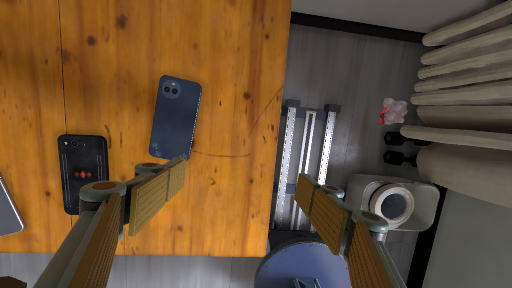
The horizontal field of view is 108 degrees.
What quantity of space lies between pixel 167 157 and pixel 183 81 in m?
0.140

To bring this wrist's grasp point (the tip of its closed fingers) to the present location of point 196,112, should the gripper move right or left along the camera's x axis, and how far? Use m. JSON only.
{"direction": "left", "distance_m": 0.093}

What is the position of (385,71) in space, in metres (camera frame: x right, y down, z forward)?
(0.731, -0.409, 1.051)

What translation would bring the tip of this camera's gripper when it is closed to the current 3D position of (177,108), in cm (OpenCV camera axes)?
(-12.5, -10.5, 13.6)

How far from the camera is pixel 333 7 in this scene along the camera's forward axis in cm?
82.1

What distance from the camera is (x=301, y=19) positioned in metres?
0.923

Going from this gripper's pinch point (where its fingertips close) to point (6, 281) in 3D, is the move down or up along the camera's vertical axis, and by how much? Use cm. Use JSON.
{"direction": "up", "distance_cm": 2.0}

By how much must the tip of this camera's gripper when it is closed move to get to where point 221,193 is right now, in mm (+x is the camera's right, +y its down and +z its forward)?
(-54, 56, 174)

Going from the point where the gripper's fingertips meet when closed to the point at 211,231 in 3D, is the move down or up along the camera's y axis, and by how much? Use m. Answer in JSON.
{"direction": "down", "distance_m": 0.136}

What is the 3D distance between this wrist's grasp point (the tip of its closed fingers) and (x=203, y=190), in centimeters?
19.8

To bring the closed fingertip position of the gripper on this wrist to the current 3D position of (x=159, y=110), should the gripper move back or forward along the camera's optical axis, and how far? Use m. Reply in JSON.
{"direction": "forward", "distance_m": 0.134}

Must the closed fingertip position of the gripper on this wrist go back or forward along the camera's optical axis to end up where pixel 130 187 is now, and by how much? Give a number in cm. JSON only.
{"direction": "back", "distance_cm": 7.4}

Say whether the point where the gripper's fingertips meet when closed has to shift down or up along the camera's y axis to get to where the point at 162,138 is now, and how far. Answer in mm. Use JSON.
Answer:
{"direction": "up", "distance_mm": 52}

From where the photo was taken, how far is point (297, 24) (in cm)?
97.5

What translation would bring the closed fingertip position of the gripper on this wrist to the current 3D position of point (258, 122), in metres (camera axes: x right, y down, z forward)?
(0.019, -0.083, 0.159)

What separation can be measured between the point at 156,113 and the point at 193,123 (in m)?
0.065

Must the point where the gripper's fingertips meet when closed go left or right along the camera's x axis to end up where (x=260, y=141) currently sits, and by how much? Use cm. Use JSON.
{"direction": "right", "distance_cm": 2.3}

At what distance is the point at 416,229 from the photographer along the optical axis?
99.5 centimetres

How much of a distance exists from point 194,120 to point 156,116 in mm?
66

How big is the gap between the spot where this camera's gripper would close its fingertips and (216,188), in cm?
18.8
